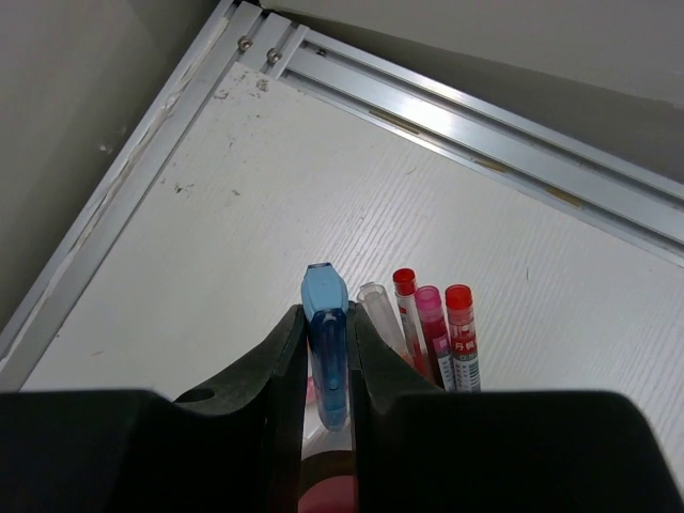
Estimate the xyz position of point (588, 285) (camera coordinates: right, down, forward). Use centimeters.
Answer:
(15.7, 1.7, 27.0)

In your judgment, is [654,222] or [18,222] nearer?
[654,222]

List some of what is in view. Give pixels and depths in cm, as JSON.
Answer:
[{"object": "blue pen", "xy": [325, 299], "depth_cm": 12.7}, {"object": "aluminium rail", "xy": [481, 118], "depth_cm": 32.3}]

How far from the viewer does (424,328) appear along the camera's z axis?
0.152 meters

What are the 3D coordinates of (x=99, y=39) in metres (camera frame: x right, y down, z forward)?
(-0.173, -0.157, 0.296)

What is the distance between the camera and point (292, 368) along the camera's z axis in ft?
0.304

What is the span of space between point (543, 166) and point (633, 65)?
3.04 inches

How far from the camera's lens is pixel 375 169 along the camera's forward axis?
302mm

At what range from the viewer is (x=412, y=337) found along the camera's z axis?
6.23 inches

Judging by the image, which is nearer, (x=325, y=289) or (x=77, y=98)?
(x=325, y=289)

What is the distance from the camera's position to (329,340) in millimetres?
127

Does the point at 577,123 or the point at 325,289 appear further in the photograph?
the point at 577,123

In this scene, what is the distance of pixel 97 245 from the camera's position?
0.323 metres

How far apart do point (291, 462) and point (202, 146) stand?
28.5 cm

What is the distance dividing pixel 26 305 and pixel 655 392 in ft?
1.461

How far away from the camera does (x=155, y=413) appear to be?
0.115 ft

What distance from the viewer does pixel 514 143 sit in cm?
30.9

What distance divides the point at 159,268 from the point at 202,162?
0.280 feet
